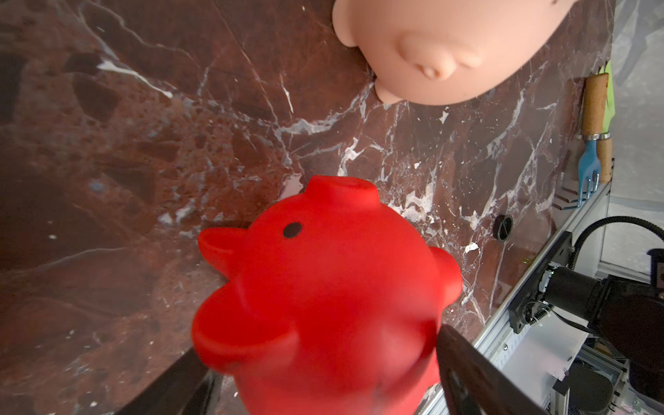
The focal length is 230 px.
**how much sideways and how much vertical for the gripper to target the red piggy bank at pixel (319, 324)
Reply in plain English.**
Move 3mm left and 27mm up to align with the red piggy bank at pixel (319, 324).

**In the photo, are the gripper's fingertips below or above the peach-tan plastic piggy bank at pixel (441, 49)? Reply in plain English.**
In the photo, the gripper's fingertips are below the peach-tan plastic piggy bank at pixel (441, 49).

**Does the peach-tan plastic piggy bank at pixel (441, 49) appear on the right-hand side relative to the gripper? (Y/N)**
Y.

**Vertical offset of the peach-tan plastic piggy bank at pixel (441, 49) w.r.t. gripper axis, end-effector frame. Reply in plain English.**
Approximately 99mm up.

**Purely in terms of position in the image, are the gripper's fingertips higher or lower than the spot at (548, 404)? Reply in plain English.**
In the image, the gripper's fingertips appear higher than the spot at (548, 404).

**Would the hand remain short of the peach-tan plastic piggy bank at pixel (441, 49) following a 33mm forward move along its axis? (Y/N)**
Y.

